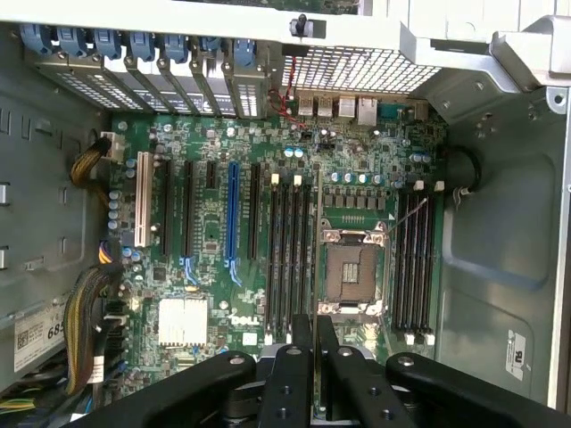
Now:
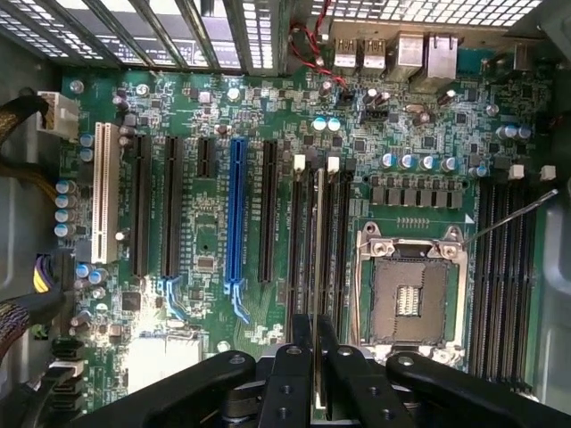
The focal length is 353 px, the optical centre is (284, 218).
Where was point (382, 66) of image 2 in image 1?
[330, 115]
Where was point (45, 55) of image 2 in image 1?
[104, 106]
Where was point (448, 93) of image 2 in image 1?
[374, 132]
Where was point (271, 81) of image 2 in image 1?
[256, 123]
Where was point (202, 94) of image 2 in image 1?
[208, 131]
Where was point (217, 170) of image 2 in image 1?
[219, 183]
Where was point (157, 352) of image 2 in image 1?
[178, 309]
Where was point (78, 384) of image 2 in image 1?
[123, 331]
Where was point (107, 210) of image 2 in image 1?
[145, 211]
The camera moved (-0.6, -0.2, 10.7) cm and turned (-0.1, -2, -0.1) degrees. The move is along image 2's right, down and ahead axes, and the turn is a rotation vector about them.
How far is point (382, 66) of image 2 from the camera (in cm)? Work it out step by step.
Match in image 1: (330, 115)
Lens distortion: small
Without the rotation = (330, 115) rotated by (0.1, 2, 0.1) degrees = (343, 114)
Parallax in y = 114 - 66 = 48 px
Pixels from centre = 114 - 218 = -104 px
Depth = (focal length * move down - pixels from centre * move ahead) / parallax = (353 * (-0.2) - (-104) * 10.7) / 48 = (-70.6 - (-1112.8)) / 48 = 1042.2 / 48 = 21.7 cm
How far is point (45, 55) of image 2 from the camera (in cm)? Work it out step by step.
Match in image 1: (104, 106)
Lens distortion: small
Without the rotation = (104, 106) rotated by (0.1, 2, 0.1) degrees = (119, 107)
Parallax in x = 119 - 45 = 74 px
Pixels from centre = 119 - 284 = -165 px
Depth = (focal length * move right - pixels from centre * move ahead) / parallax = (353 * (-0.6) - (-165) * 10.7) / 74 = (-211.8 - (-1765.5)) / 74 = 1553.7 / 74 = 21.0 cm
